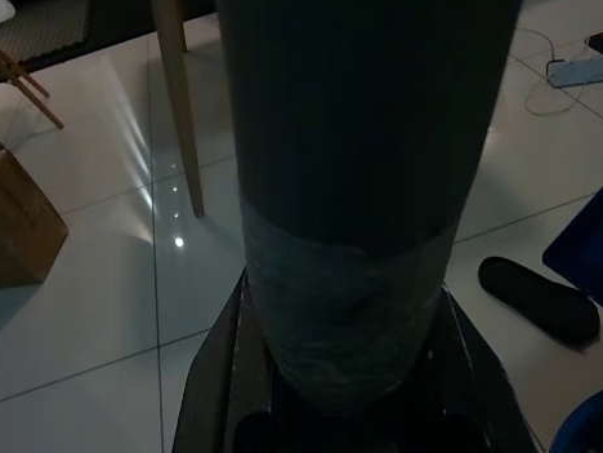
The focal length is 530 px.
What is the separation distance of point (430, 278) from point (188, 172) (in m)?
1.19

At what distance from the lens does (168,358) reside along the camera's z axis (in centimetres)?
100.9

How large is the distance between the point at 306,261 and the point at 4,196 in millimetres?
1283

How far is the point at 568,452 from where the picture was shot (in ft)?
1.68

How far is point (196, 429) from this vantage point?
0.214ft

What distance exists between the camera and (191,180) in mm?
1223

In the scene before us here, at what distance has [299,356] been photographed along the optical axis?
66 millimetres

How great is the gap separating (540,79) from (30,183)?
1328 mm

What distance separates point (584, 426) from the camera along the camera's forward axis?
0.52m

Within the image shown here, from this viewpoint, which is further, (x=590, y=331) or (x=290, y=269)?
(x=590, y=331)

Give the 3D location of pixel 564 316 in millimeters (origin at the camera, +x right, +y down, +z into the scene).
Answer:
(437, 149, 875)

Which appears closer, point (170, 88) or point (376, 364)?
point (376, 364)

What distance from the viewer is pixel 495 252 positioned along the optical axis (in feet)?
3.33

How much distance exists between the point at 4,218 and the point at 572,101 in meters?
1.37

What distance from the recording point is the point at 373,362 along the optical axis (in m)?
0.07

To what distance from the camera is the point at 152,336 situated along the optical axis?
41.46 inches

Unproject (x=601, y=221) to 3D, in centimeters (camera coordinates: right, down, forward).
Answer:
(27.6, -0.5, 48.0)

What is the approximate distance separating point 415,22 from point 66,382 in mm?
1117

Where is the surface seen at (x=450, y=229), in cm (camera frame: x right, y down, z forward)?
(1.7, 0.0, 6.2)

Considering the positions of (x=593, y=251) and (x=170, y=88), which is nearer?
(x=593, y=251)

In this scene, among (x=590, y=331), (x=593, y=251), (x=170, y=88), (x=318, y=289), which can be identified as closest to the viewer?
(x=318, y=289)

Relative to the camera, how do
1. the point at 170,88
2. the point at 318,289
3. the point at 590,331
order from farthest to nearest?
1. the point at 170,88
2. the point at 590,331
3. the point at 318,289
